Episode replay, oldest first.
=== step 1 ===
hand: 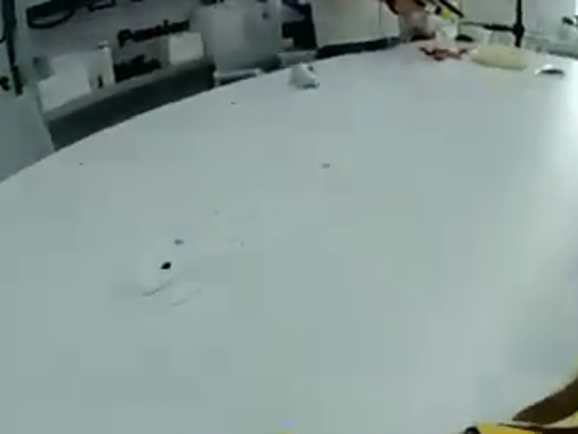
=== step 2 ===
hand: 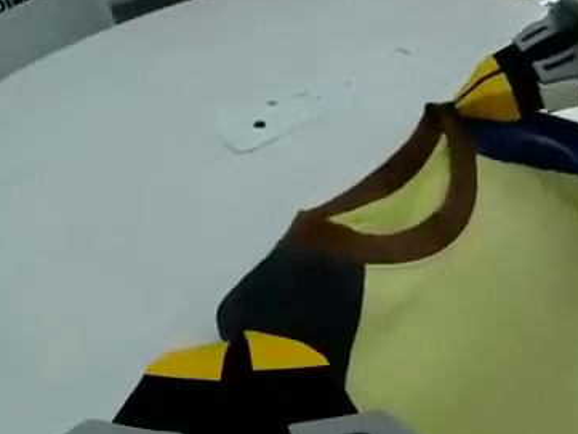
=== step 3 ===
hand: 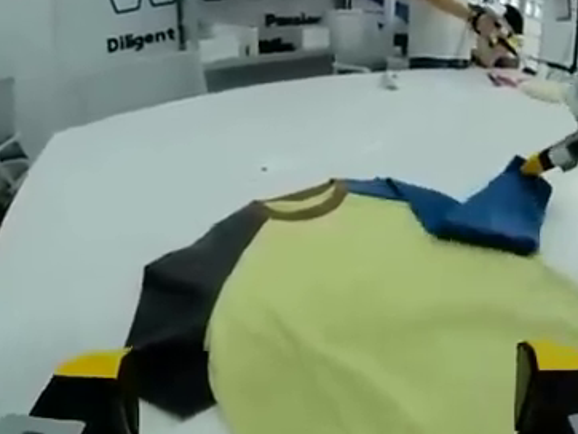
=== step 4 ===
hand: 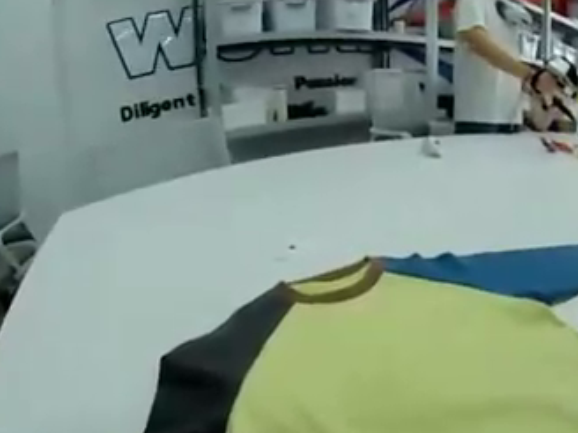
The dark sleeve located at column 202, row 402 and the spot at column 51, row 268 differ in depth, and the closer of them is the dark sleeve located at column 202, row 402.
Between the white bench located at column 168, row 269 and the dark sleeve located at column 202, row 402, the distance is 0.279 m.
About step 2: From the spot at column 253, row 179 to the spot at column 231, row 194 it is 0.019 m.
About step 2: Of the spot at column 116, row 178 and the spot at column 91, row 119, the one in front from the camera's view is the spot at column 116, row 178.
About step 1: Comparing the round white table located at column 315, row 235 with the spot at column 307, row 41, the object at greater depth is the spot at column 307, row 41.
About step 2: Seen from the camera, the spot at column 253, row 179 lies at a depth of 0.222 m.
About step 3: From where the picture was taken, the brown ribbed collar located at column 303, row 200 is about 0.440 m away.
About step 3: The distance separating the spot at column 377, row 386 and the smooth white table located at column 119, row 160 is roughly 0.607 m.
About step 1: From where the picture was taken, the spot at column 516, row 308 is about 0.240 m away.
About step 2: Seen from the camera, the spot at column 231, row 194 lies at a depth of 0.214 m.
